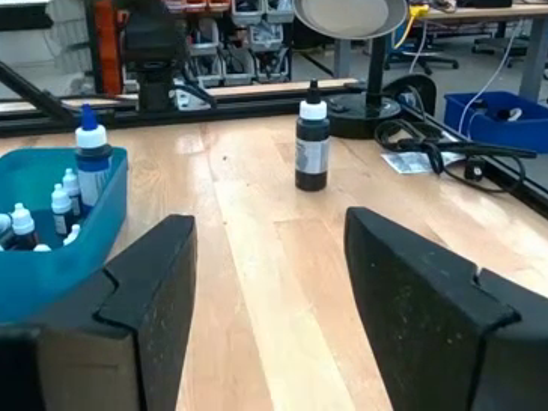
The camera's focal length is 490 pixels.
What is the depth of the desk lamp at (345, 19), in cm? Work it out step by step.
Physical span ≈ 11.1 cm
Opposite edges: (310, 27), (408, 6)
Apparent span = √((408 - 310)² + (27 - 6)²) = 100 px
Depth = focal length × physical span / apparent span = 490 × 11.1 / 100 = 54.4 cm
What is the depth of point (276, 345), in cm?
33.1
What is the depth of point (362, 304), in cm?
9.4
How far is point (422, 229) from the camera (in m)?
0.455
